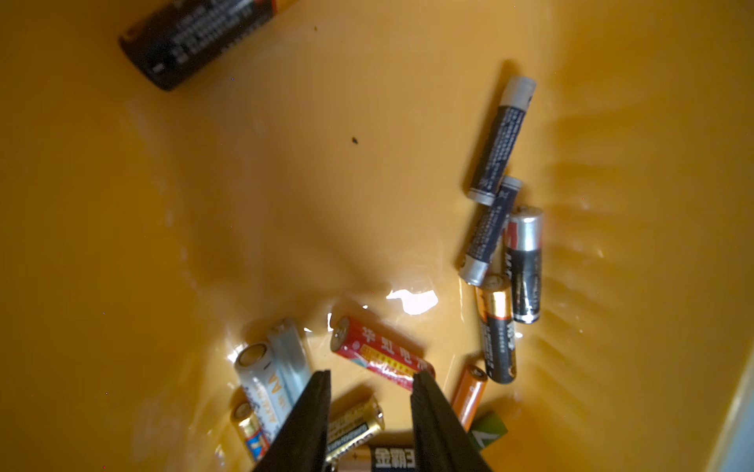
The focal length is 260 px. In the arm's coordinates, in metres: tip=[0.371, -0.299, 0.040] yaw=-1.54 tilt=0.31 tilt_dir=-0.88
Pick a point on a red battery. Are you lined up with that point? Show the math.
Red battery: at (379, 354)
Spot straight below the gripper: (368, 363)
Error right in the image ≈ 0.004 m
Error up in the image ≈ 0.002 m
Image right, in the arm's axes = (cos(yaw), sin(yaw)) = (cos(-1.54), sin(-1.54)) = (0.031, -1.000)
Image up, in the arm's axes = (-sin(yaw), cos(yaw)) = (1.000, 0.031)
Move = error right × image right + error up × image up = 0.004 × (0.031, -1.000) + 0.002 × (1.000, 0.031) = (0.002, -0.004) m
Goal = tip + move = (0.371, -0.299) + (0.002, -0.004) = (0.373, -0.303) m
Length of the move = √(0.002² + (-0.004)²) = 0.004 m
Lined up (within 0.02 m)? 0.004 < 0.02, so yes
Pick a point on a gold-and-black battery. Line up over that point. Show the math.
Gold-and-black battery: at (357, 418)
Spot straight below the gripper: (368, 363)
Error right in the image ≈ -0.005 m
Error up in the image ≈ -0.029 m
Image right, in the arm's axes = (cos(yaw), sin(yaw)) = (cos(-1.54), sin(-1.54)) = (0.031, -1.000)
Image up, in the arm's axes = (-sin(yaw), cos(yaw)) = (1.000, 0.031)
Move = error right × image right + error up × image up = -0.005 × (0.031, -1.000) + (-0.029) × (1.000, 0.031) = (-0.029, 0.004) m
Goal = tip + move = (0.371, -0.299) + (-0.029, 0.004) = (0.342, -0.295) m
Length of the move = √((-0.029)² + 0.004²) = 0.029 m
Lined up already (within 0.02 m)? 0.029 ≥ 0.02, so no
